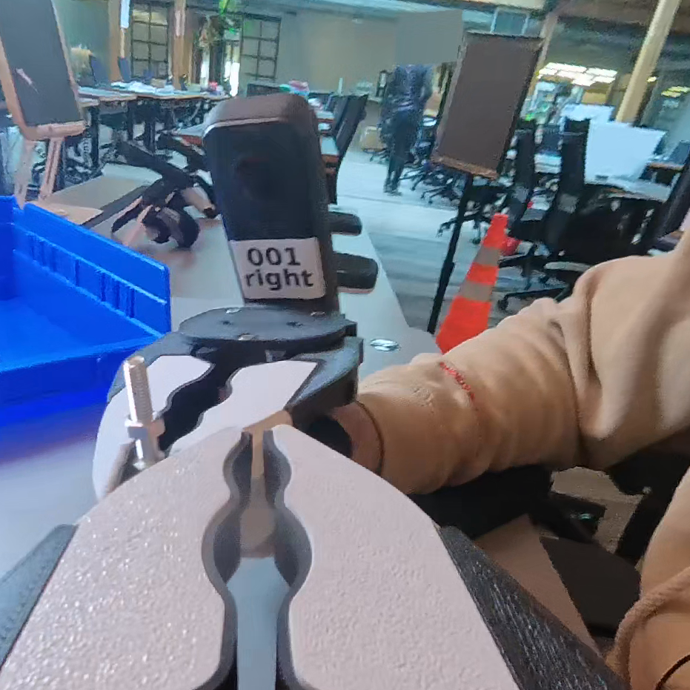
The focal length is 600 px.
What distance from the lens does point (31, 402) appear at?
1.295 feet

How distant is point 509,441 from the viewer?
1.300ft

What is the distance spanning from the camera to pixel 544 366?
1.346 ft

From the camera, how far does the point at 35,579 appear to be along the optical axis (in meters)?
0.075

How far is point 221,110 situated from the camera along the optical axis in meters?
0.250

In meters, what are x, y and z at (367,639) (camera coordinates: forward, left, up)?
(0.071, -0.003, -0.038)

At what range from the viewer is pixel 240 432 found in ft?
0.389

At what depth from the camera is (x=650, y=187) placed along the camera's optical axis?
395.6cm

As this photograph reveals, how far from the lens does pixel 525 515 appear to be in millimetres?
416

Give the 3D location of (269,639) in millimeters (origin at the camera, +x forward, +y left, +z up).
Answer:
(263, 36, -143)

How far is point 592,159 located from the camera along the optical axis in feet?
14.841

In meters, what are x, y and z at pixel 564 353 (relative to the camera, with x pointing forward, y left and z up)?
(0.420, -0.139, -0.012)
